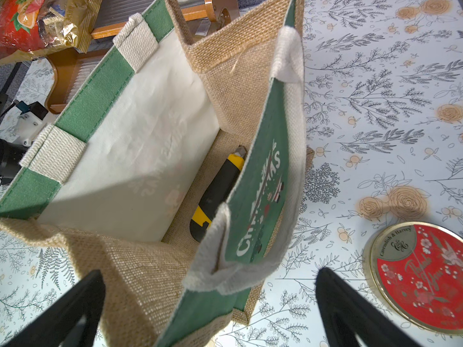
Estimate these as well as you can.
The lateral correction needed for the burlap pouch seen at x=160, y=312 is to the left.
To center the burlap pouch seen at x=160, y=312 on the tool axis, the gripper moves 2.9 cm to the left and 5.0 cm down.
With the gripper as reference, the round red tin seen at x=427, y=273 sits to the right.
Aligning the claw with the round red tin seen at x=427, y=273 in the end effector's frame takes 23.0 cm to the right and 11.4 cm down.
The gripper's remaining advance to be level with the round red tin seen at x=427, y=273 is 9.1 cm.
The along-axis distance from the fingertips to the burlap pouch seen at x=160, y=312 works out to 1.6 cm.
